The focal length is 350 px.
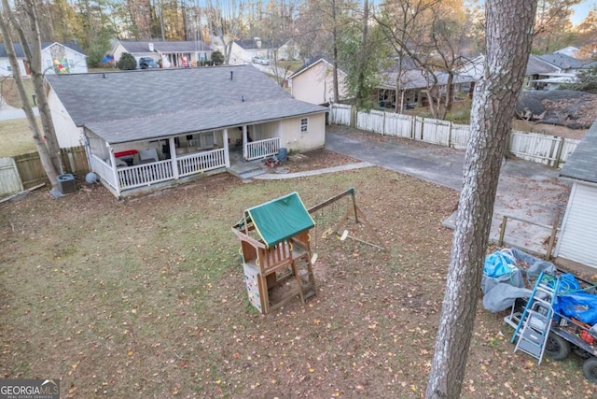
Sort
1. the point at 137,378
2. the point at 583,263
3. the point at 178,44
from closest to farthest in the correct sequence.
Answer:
the point at 137,378 < the point at 583,263 < the point at 178,44

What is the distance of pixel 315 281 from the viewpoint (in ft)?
27.9

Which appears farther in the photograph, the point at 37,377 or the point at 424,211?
the point at 424,211

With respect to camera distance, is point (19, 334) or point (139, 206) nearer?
point (19, 334)

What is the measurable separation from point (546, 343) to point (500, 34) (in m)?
5.71

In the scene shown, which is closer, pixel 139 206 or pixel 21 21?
pixel 139 206

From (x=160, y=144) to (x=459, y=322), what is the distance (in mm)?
15937

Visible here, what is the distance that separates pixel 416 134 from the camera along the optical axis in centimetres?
2100

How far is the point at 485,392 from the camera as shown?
216 inches

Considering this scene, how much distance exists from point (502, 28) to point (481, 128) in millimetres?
810

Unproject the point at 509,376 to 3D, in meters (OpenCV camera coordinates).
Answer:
(3.48, 2.91, 5.75)

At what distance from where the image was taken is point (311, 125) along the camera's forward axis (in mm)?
19141

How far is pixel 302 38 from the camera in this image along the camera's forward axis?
30016 mm

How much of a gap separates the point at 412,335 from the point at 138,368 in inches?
199

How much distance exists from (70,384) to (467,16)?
3340 cm

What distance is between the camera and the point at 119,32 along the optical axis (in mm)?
64375

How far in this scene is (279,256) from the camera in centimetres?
736

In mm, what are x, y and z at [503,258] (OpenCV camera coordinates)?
(4425, 1270, 7547)

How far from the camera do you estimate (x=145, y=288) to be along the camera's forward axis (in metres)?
8.42

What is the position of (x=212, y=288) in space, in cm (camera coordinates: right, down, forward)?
(-207, 212, 837)

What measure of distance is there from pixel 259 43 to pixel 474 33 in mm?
38748

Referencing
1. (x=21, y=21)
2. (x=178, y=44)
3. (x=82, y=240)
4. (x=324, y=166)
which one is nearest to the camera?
(x=82, y=240)

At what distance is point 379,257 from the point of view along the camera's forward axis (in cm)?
930
